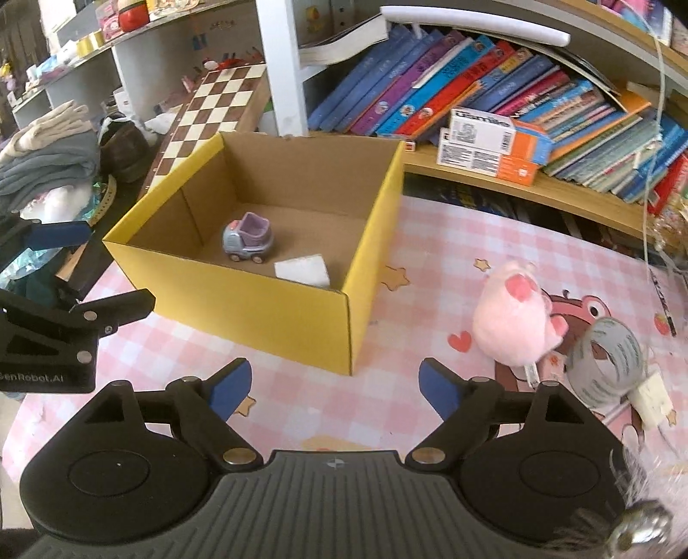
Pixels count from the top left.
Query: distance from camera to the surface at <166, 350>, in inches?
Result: 11.8 in
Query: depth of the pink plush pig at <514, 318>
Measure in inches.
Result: 8.8 in
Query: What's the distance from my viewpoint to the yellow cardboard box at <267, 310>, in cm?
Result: 22.8 cm
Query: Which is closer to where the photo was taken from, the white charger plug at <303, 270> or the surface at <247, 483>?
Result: the surface at <247, 483>
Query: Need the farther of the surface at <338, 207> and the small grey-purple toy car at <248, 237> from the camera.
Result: the surface at <338, 207>
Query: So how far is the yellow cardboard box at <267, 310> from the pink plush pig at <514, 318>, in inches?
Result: 7.5 in
